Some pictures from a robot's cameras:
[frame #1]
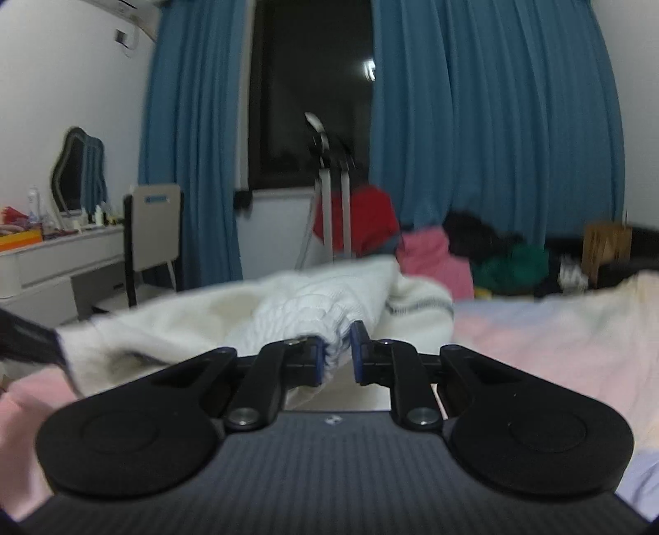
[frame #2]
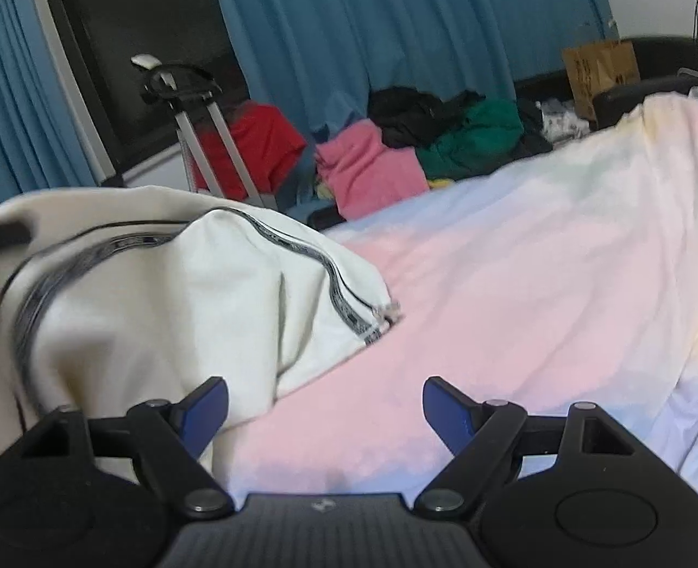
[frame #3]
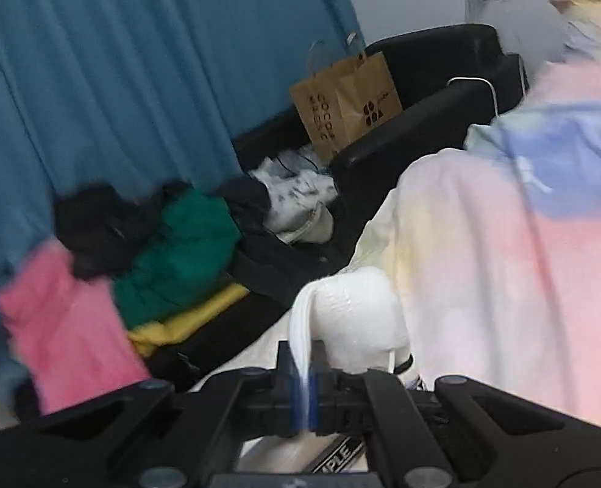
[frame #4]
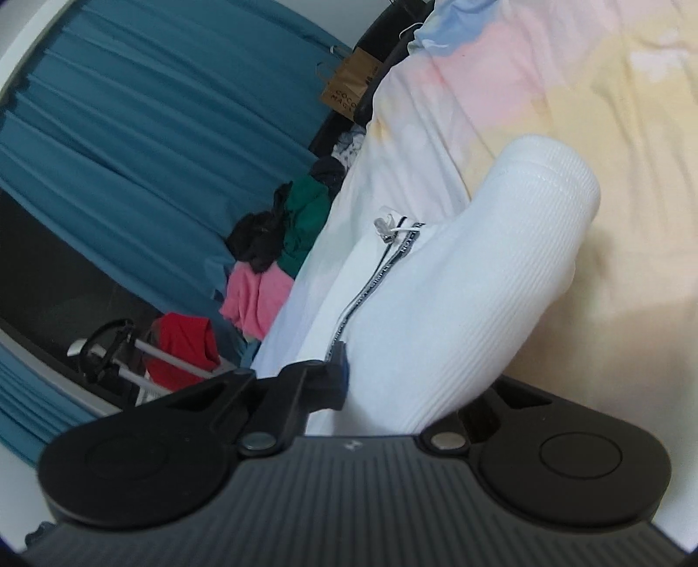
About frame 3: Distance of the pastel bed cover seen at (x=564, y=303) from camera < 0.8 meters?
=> yes
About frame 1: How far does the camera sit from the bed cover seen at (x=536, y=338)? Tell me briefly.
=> Roughly 0.44 meters from the viewpoint.
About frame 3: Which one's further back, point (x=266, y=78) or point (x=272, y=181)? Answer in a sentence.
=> Point (x=266, y=78), it's more distant.
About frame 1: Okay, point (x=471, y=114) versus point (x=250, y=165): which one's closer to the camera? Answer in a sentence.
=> Point (x=471, y=114) is closer.
